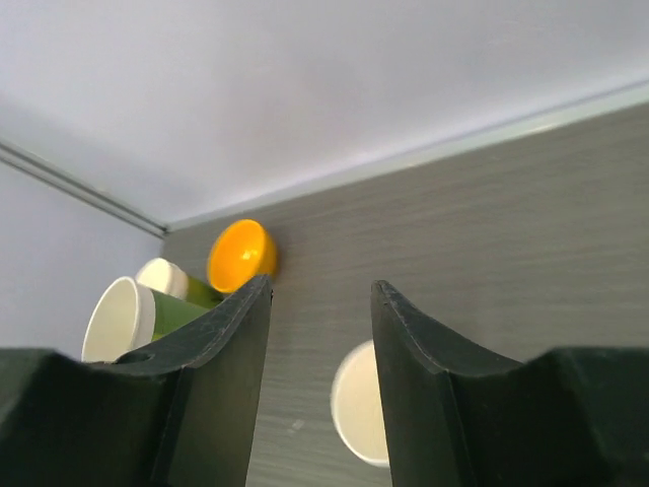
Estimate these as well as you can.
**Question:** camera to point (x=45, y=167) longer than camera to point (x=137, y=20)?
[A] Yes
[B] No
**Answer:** A

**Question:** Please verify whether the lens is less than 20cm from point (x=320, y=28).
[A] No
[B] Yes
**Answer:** A

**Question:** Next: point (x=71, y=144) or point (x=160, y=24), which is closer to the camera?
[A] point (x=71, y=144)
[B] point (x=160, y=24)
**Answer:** B

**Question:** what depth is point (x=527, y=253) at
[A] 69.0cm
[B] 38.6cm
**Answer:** B

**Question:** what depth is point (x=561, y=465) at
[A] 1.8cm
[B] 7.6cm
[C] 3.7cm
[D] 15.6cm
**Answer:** C

